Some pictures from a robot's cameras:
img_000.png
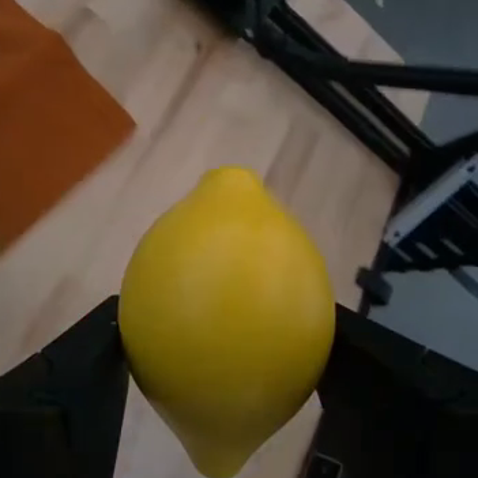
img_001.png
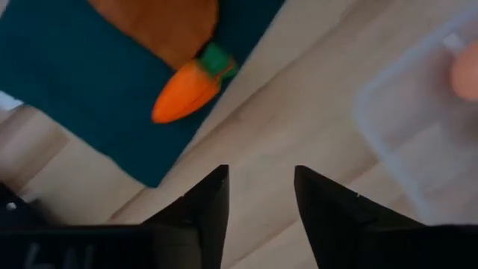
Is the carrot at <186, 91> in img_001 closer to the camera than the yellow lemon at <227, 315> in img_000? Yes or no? no
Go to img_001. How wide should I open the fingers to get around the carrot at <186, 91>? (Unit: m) around 0.039 meters
